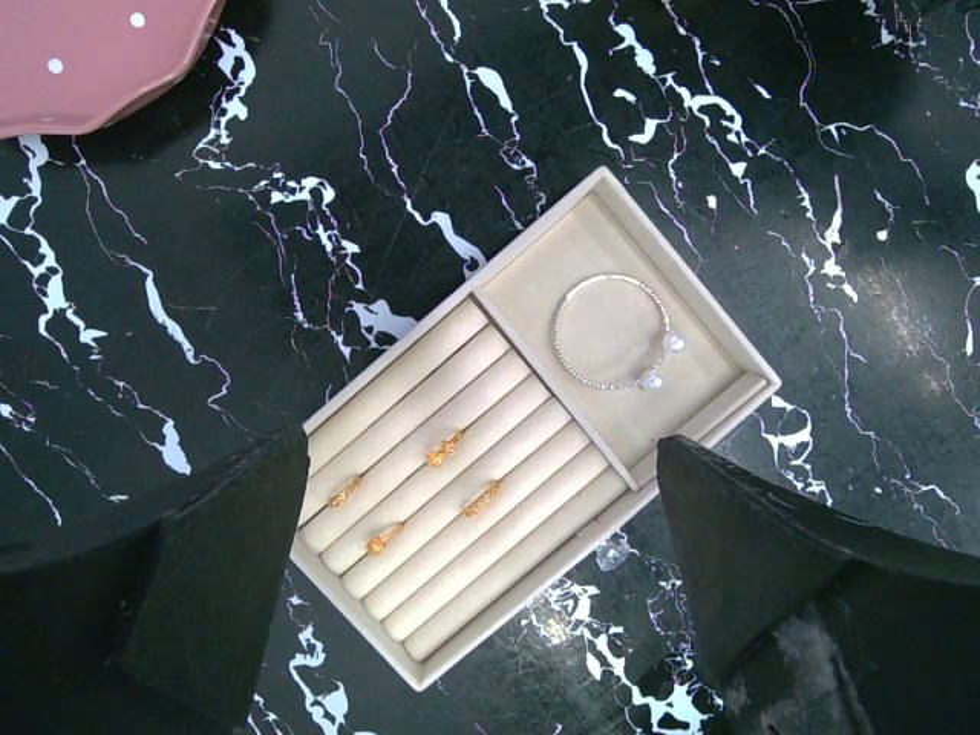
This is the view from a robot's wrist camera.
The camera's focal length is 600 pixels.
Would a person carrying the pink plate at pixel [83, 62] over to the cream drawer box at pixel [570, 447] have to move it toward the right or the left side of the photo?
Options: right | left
right
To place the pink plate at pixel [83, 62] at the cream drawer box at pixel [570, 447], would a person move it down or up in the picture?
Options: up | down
down
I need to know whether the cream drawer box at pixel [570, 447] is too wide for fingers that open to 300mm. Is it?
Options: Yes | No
No
